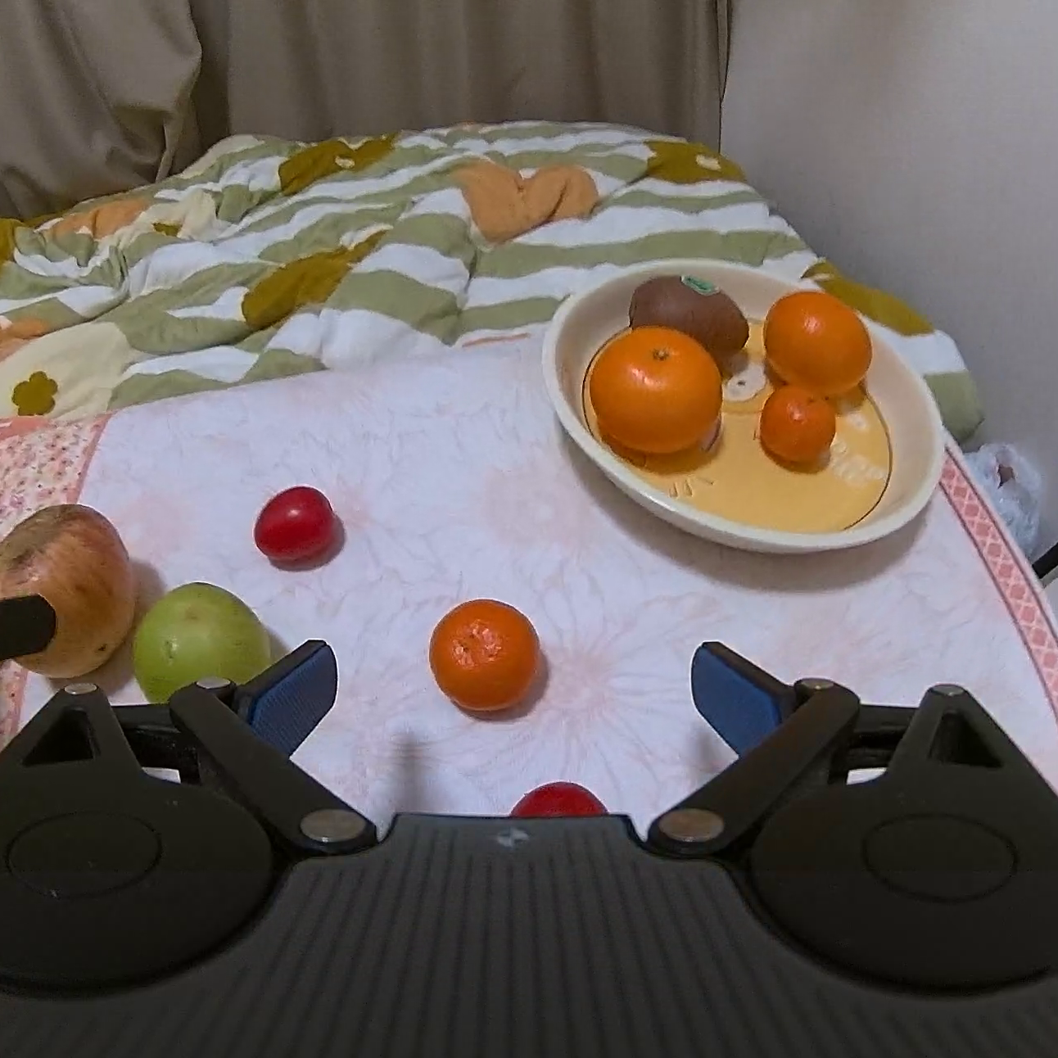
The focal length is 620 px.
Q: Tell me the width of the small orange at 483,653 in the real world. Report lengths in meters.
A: 0.036 meters
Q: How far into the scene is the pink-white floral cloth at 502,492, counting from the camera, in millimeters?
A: 267 millimeters
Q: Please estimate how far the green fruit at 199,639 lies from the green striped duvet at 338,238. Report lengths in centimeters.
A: 73.5 centimeters
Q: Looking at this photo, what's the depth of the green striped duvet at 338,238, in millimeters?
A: 772 millimeters
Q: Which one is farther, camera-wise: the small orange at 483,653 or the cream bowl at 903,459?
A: The cream bowl
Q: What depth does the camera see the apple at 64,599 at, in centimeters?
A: 17.8 centimeters
